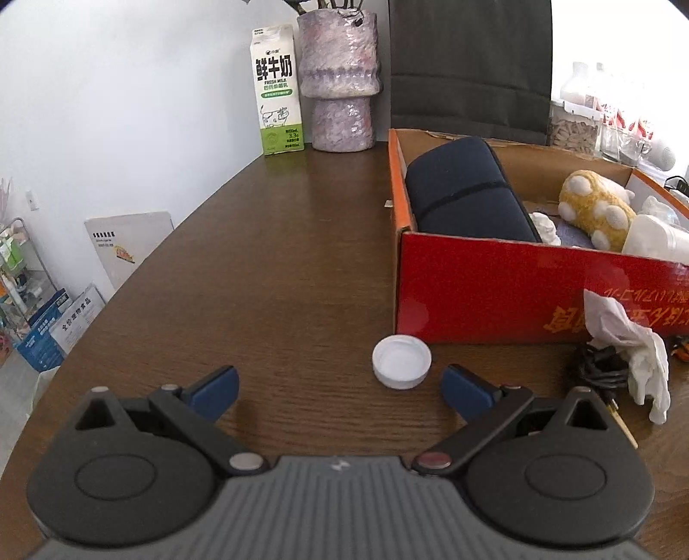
In a pixel editor, which arrow, left or right, would you hold to drag a marker placed on the white cap seen at (400, 356) over to the white-and-yellow plush toy seen at (594, 203)?
1: left 2: right
2

Listing them right to left as the camera sees them, which should I name first, the white cap seen at (400, 356) or the white-and-yellow plush toy seen at (594, 203)?
1: the white-and-yellow plush toy 2: the white cap
1

